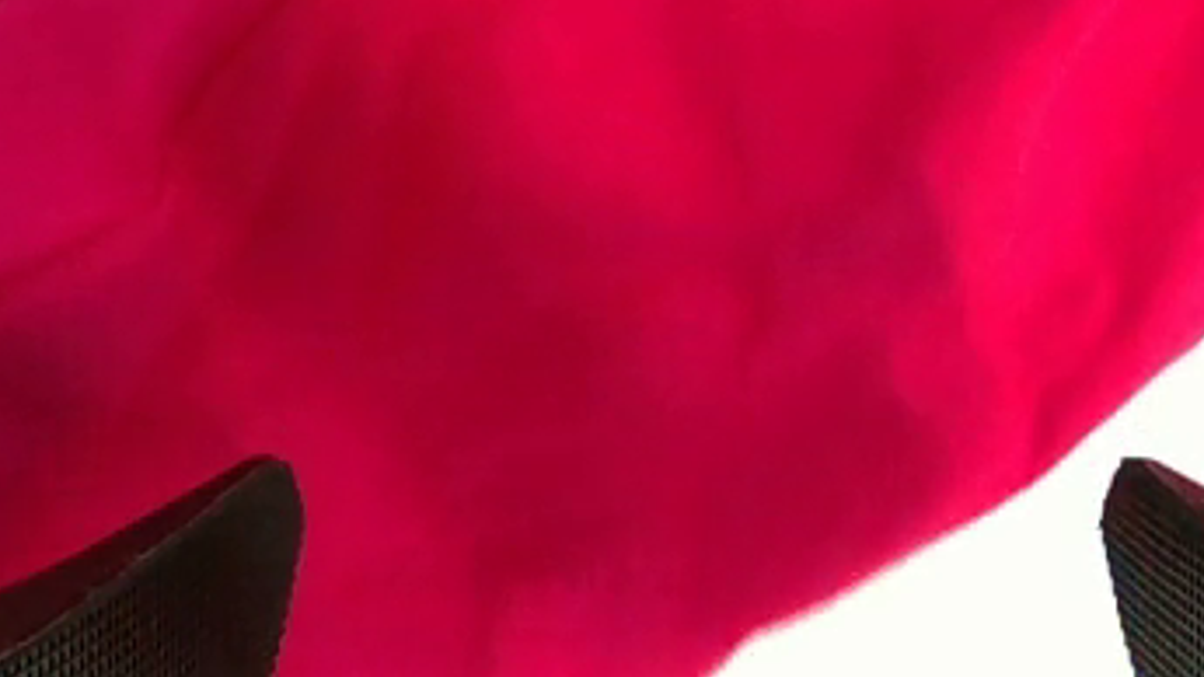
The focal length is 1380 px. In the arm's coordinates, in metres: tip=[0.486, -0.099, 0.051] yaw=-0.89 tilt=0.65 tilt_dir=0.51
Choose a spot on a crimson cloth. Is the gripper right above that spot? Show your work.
Crimson cloth: pixel (612, 22)
Where the gripper would land: (676, 434)
Gap right in the image ~ -0.007 m
Gap up in the image ~ 0.050 m
Image right, in the arm's axes = (cos(yaw), sin(yaw)) = (cos(-0.89), sin(-0.89)) = (0.629, -0.777)
Image up, in the arm's axes = (-sin(yaw), cos(yaw)) = (0.777, 0.629)
Move = gap right * image right + gap up * image up = -0.007 * (0.629, -0.777) + 0.050 * (0.777, 0.629) = (0.034, 0.037) m
New position = tip + move = (0.486, -0.099) + (0.034, 0.037) = (0.520, -0.062) m
Distance to move = sqrt(0.034**2 + 0.037**2) = 0.050 m
Lined up (within 0.02 m)? 0.050 >= 0.02, so no
